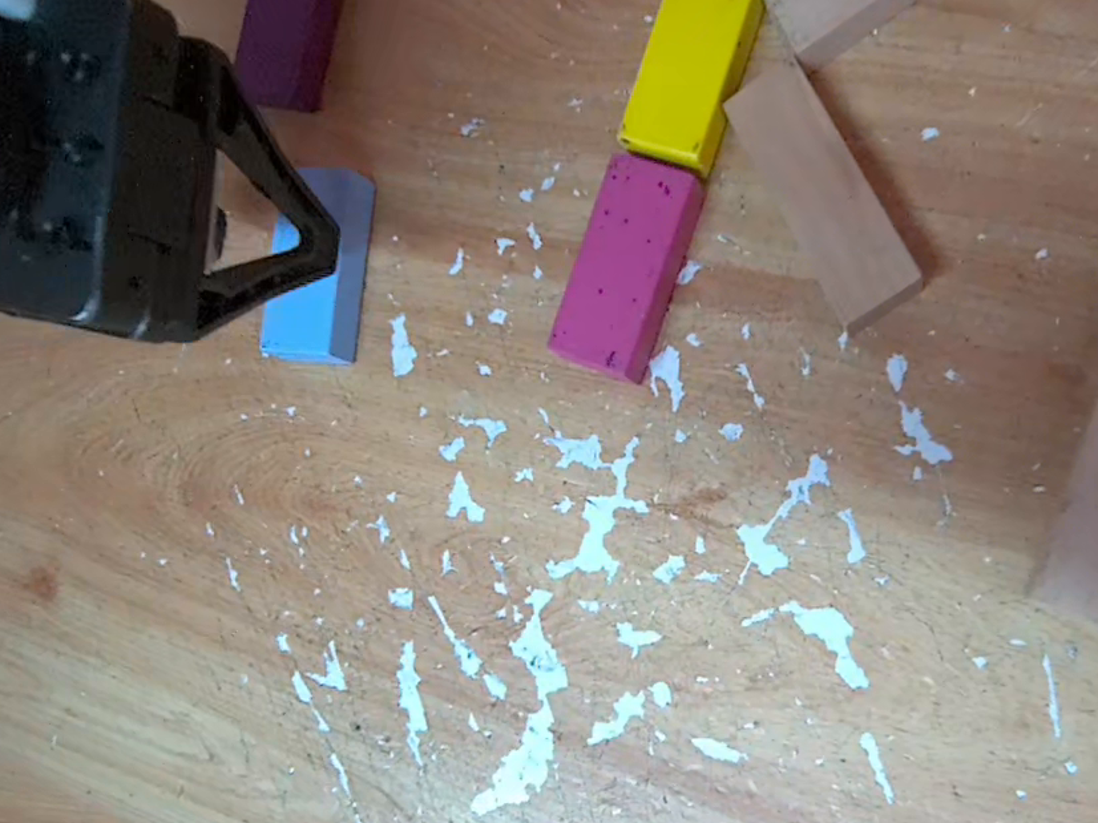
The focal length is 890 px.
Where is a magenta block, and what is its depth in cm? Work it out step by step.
Position in the image: (645, 213)
Edge pixels: (580, 250), (674, 281)
Span in pixels = sqrt((674 - 580)^2 + (281 - 250)^2) = 99 px
Actual span ≈ 3.2 cm
Distance from the camera = focal length * actual span / span in pixels = 890 * 3.2 / 99 = 28.8 cm
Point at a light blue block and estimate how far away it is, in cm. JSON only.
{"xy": [309, 323], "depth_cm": 31.1}
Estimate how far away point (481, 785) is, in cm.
29.2
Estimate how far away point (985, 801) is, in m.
0.25
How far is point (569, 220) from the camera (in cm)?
29.6
